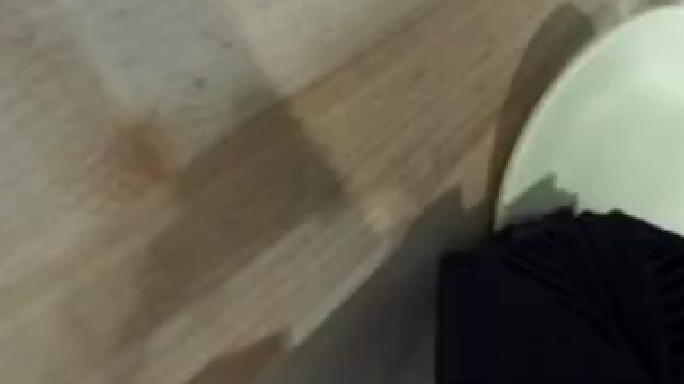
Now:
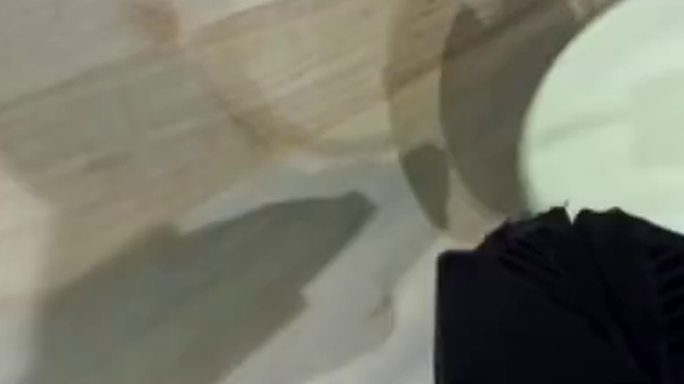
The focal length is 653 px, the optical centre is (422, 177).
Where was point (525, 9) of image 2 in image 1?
[583, 23]
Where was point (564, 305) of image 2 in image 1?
on the gripper
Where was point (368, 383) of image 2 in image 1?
out of view
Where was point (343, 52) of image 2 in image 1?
[392, 136]
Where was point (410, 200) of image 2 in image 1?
hidden
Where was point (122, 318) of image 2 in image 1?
out of view
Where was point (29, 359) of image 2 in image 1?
out of view
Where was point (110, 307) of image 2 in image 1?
out of view
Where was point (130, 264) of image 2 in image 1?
out of view
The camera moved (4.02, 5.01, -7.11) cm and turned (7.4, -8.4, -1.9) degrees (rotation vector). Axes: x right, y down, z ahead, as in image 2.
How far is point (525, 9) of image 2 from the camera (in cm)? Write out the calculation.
Same point in image 1: (583, 23)
Lens distortion: small
Without the rotation = (583, 23) rotated by (-7.4, 8.4, 1.9) degrees = (688, 112)
Parallax in x = 688 - 525 = 163 px
Pixels from centre = 688 - 422 = 266 px
Depth = (focal length * move right - pixels from centre * move ahead) / parallax = (653 * 4.02 - 266 * (-7.11)) / 163 = (2625.06 - (-1891.26)) / 163 = 4516.32 / 163 = 27.7 cm
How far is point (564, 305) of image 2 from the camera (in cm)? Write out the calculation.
Same point in image 1: it moves with the camera, so can't triangulate
Depth by eye: about 14.7 cm
